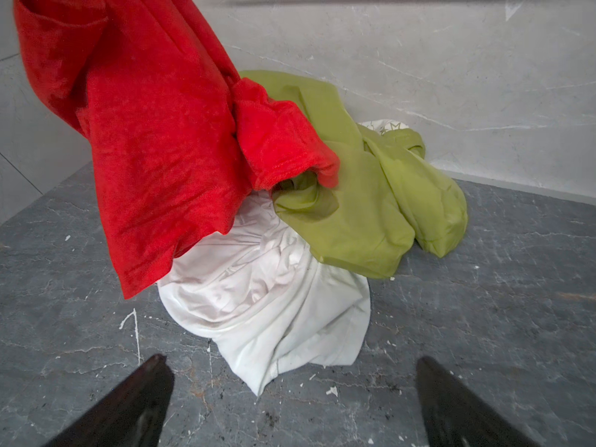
**How far does the camera sit from pixel column 16, row 367?
(1) 3.2 centimetres
(2) 13.6 centimetres
(3) 27.9 centimetres
(4) 6.6 centimetres**
3

**Depth-wise, pixel column 587, row 263 or pixel column 132, row 108: which comes first?
(1) pixel column 132, row 108
(2) pixel column 587, row 263**
1

**Which sits closer to the camera, pixel column 580, row 395 or pixel column 71, row 326, in this frame?
(1) pixel column 580, row 395
(2) pixel column 71, row 326**
1

